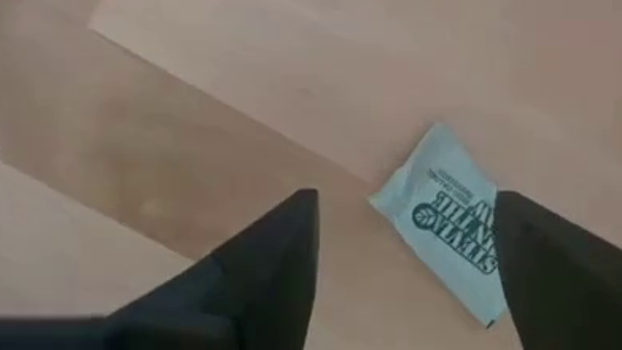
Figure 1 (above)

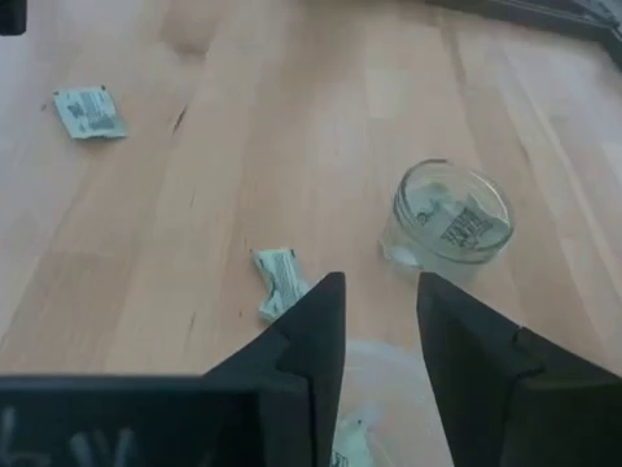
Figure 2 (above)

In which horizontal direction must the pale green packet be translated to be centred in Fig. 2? right
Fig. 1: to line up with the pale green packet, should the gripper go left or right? right
